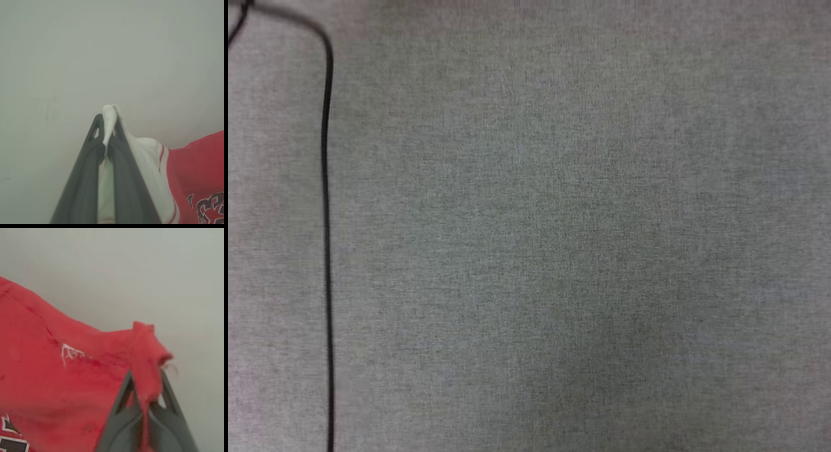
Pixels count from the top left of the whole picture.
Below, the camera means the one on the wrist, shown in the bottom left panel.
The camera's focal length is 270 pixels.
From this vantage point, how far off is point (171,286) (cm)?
about 27.0 cm

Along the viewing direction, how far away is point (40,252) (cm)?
about 31.8 cm

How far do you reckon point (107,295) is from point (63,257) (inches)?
about 2.5 in

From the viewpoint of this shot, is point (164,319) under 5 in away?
no

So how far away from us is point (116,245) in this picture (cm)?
about 27.6 cm

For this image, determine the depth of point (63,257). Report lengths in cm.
about 30.9 cm

